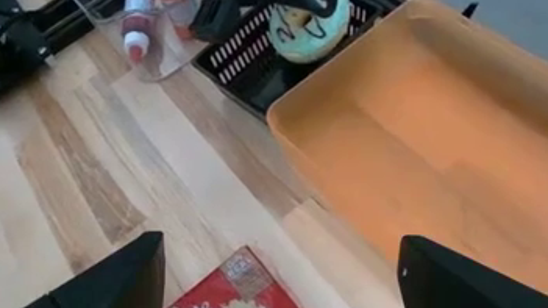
In 3D, how far are the fingertips from the black basket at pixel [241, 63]?
Answer: 43.8 cm
